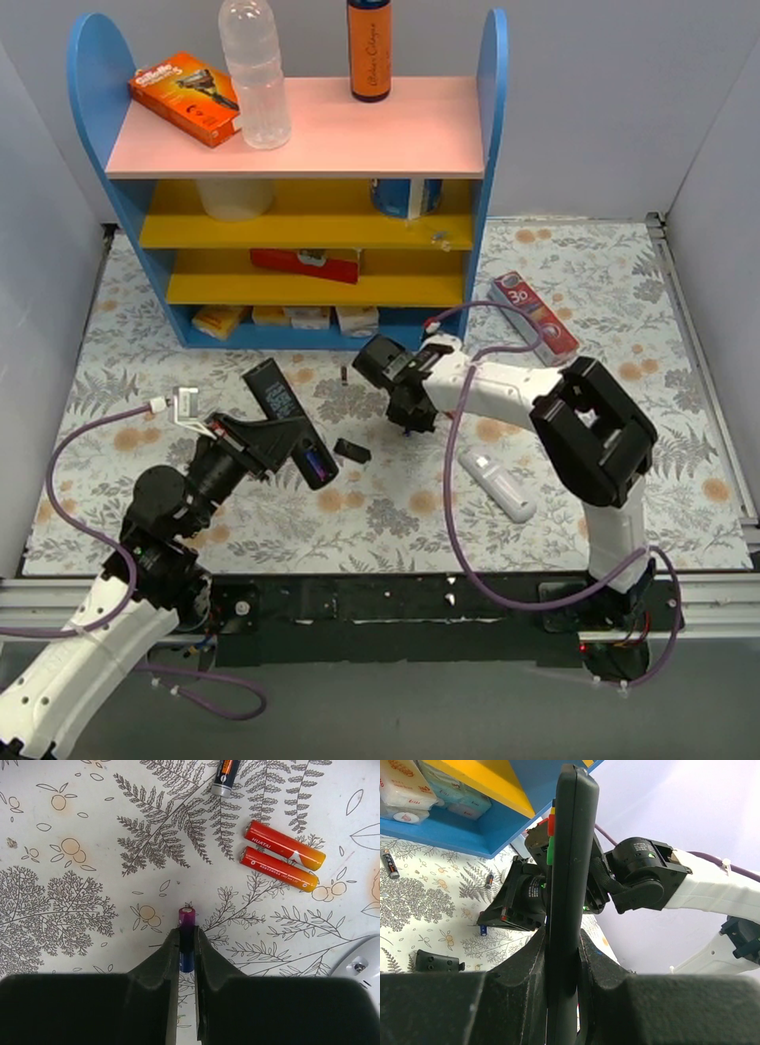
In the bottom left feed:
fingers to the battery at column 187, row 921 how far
about 1.3 cm
